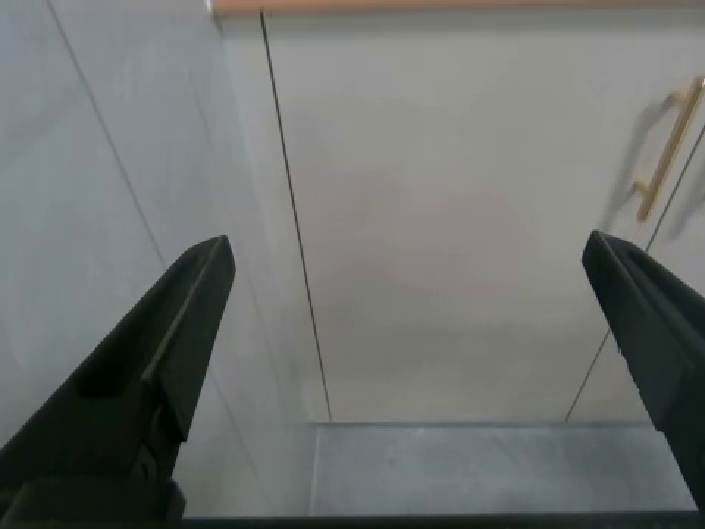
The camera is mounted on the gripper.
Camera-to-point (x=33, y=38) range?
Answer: 177 millimeters
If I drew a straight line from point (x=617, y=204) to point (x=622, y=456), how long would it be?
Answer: 627 millimeters
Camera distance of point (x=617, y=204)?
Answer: 479 millimeters
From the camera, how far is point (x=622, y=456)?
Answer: 871 millimeters
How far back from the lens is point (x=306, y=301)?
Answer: 598 millimeters
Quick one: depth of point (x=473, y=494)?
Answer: 831 millimeters
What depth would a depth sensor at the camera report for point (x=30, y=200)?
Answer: 180 millimeters
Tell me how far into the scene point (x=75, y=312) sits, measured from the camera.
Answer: 205 millimeters
